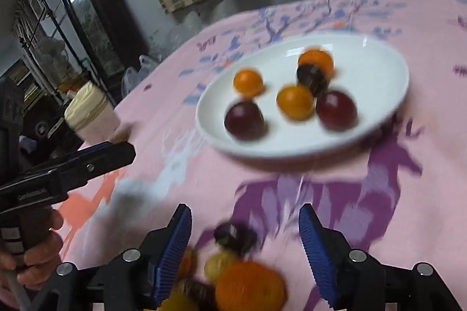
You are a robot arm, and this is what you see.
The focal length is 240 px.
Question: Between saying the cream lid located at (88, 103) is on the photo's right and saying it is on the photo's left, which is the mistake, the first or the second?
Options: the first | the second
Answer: the first

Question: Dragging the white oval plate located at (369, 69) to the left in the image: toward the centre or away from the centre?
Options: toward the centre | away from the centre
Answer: toward the centre

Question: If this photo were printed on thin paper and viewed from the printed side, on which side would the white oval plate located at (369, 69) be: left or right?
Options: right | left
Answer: right

